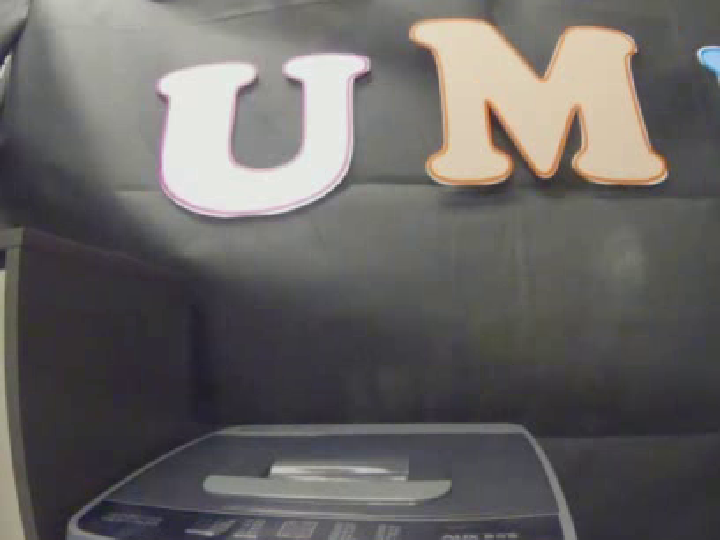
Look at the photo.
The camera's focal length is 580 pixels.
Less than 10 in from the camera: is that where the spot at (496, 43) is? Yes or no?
no

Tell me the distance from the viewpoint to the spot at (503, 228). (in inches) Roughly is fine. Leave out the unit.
27

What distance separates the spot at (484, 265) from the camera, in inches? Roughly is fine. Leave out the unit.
27

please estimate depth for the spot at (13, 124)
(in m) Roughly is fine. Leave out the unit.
0.78

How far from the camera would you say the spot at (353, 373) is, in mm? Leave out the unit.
669

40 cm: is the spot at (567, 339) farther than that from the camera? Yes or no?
yes

